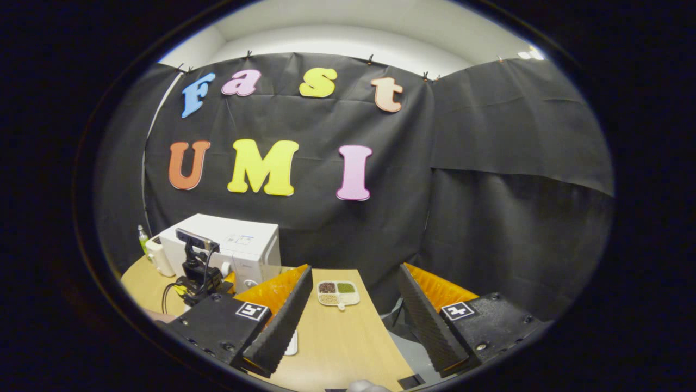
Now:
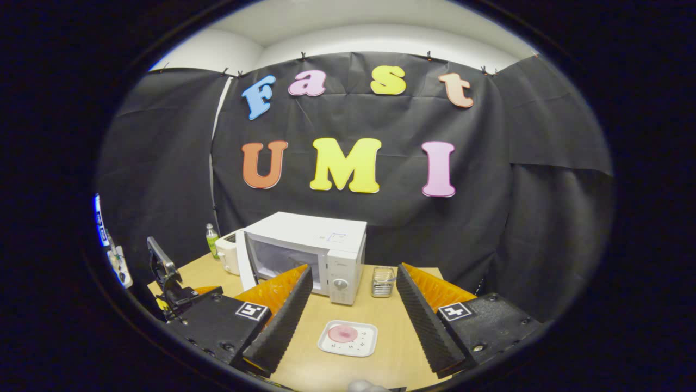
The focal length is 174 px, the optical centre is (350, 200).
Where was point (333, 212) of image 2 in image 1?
[248, 214]
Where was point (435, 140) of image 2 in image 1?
[353, 144]
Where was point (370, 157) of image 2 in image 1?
[286, 159]
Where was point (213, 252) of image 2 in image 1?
[146, 254]
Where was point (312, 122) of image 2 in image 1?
[236, 122]
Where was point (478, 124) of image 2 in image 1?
[402, 128]
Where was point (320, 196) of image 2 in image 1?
[237, 198]
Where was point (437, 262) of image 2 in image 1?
[356, 264]
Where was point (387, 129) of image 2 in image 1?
[307, 132]
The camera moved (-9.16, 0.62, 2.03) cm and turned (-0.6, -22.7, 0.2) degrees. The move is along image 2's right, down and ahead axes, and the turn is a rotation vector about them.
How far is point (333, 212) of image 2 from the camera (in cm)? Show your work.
Match in image 1: (248, 214)
Lens distortion: too large to triangulate
Depth: about 92.9 cm
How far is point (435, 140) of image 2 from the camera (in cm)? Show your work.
Match in image 1: (353, 144)
Lens distortion: too large to triangulate
Depth: about 77.0 cm
